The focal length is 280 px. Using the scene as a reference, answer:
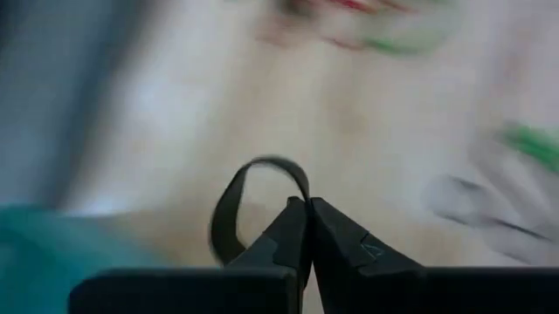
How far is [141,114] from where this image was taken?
29.8 cm

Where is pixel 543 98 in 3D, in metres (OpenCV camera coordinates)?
(0.181, -0.042, 0.194)

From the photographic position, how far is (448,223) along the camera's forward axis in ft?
0.650

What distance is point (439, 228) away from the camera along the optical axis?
0.199 meters

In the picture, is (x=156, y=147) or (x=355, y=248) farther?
(x=156, y=147)

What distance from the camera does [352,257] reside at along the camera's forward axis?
6.2cm

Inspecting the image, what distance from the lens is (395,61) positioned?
0.229 m

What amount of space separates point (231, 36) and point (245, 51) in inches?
0.98

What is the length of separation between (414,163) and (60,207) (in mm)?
361

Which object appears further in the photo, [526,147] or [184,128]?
[184,128]

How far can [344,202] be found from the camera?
0.222 m

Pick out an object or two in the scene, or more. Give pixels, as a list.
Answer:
- black rubber band (229, 212)

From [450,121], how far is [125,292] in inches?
9.09

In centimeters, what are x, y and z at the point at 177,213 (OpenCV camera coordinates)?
(-9.8, 5.0, 26.4)

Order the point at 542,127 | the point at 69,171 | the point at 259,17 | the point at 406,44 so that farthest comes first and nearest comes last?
the point at 69,171
the point at 259,17
the point at 406,44
the point at 542,127

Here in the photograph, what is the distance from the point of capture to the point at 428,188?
20.6 cm

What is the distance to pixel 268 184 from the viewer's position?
0.243 metres

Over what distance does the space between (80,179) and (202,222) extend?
16.2 centimetres
